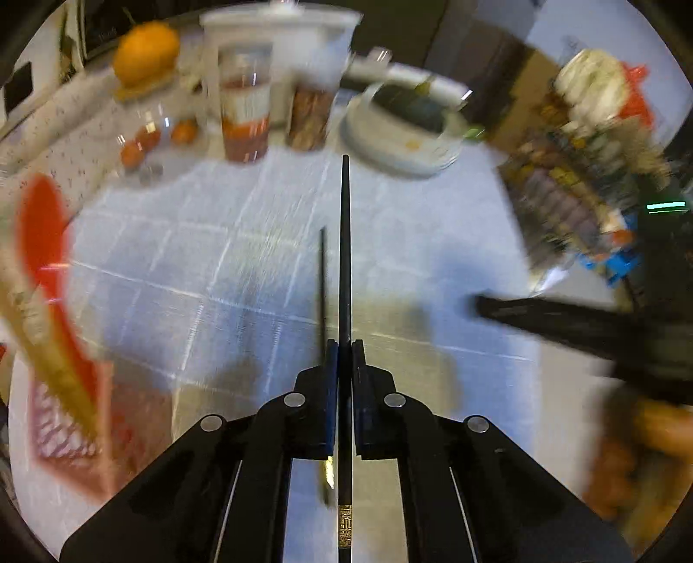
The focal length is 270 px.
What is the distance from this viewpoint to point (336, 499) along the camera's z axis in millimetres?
152

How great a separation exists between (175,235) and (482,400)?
34.1 cm

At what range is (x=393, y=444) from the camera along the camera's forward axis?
0.216ft

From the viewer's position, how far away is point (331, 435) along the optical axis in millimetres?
68

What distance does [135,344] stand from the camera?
0.557ft

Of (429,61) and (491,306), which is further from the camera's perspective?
(429,61)

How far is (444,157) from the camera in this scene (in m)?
0.301

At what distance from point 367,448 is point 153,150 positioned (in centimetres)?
40.8

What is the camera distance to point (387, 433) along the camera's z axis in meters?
0.069

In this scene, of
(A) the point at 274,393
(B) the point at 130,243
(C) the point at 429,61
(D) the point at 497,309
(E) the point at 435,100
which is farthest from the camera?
(C) the point at 429,61

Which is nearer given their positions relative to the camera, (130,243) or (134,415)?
(134,415)

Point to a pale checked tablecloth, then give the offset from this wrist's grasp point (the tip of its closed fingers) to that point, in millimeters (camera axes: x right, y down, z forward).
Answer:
(269,269), offset (-68, -48, 100)

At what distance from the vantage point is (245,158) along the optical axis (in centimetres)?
28.0

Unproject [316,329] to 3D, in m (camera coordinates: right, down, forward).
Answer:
(-0.025, 0.037, 0.215)

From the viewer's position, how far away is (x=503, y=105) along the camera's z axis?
2.789 ft

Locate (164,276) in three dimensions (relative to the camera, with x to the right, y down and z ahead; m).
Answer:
(-0.167, -0.006, 0.204)

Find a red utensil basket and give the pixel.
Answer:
(66, 419)

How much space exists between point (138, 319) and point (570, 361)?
99.0cm

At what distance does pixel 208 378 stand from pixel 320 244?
0.518ft
